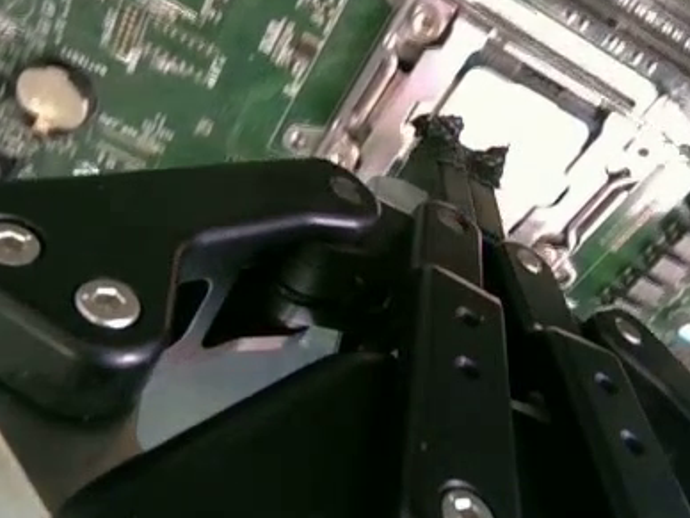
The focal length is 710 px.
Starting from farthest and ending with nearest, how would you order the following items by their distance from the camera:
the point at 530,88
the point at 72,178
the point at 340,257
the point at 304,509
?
1. the point at 530,88
2. the point at 340,257
3. the point at 72,178
4. the point at 304,509

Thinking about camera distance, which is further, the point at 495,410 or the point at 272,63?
the point at 272,63

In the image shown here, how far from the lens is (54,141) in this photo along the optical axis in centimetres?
21.6

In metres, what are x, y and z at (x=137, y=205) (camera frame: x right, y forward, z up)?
(-0.026, 0.089, 0.007)

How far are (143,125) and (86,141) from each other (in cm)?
2.0

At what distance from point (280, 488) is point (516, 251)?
2.73 inches

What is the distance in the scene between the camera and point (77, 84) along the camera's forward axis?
198 mm

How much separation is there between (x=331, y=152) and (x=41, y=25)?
86 mm

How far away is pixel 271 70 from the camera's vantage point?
19.2 cm

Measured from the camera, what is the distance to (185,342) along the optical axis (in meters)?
0.097

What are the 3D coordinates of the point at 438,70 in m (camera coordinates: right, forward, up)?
(0.024, 0.177, 0.048)

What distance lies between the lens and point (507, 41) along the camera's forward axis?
17.4 cm

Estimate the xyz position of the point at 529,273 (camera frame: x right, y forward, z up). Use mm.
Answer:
(31, 117, -2)

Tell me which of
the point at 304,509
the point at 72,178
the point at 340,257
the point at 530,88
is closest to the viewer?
the point at 304,509

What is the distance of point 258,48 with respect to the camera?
0.189 m

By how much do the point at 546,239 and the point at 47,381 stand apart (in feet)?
0.544

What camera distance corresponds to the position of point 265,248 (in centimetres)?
10.1

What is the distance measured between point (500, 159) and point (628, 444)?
0.279ft

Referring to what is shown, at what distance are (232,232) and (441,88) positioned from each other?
10.5 cm

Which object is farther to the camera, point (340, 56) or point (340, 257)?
point (340, 56)

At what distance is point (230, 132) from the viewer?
0.206 meters

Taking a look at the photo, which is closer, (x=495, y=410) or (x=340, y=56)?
(x=495, y=410)

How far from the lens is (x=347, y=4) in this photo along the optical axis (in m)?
0.178
